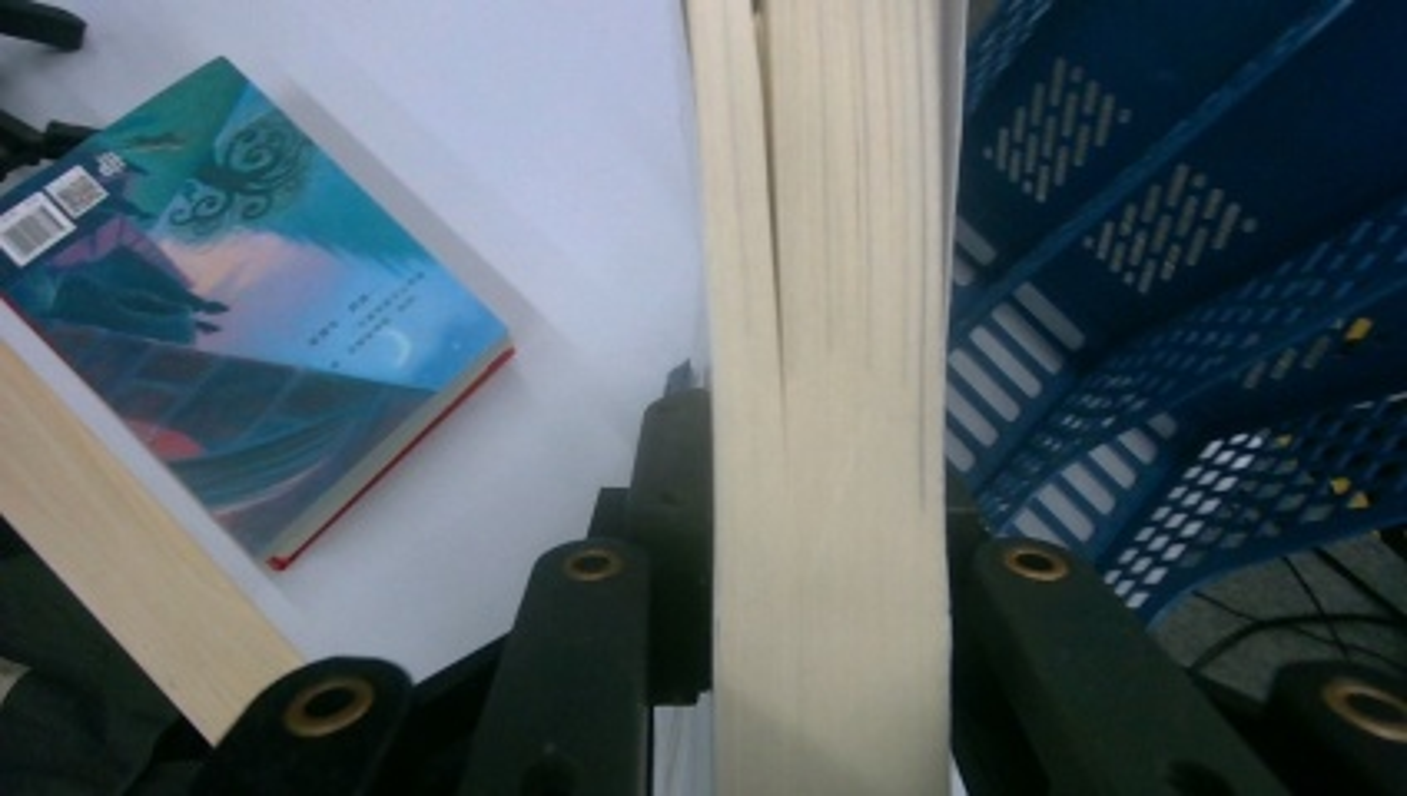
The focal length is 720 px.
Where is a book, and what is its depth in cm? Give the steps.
Pixel: (217, 276)
Opposite edges: (90, 139), (394, 463)
Size in the image = √((394 − 90)² + (463 − 139)²) = 444 px
Real size ≈ 24.3 cm
Depth = focal length × real size / size in the image = 720 × 24.3 / 444 = 39.4 cm
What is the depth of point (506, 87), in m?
0.481
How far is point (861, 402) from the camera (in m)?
0.072
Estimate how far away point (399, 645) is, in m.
0.386
